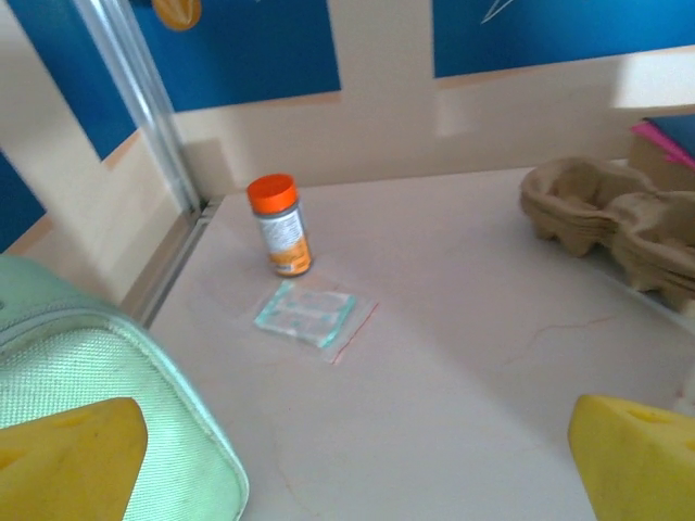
**Question:** The spot at column 227, row 295 or the spot at column 339, row 494: which one is nearer the camera?
**Answer:** The spot at column 339, row 494.

**Question:** what's the real distance the spot at column 543, row 236 to the spot at column 46, row 494
**Answer:** 483 mm.

**Question:** Depth to the spot at column 484, row 474, please.
**Answer:** 299 mm.

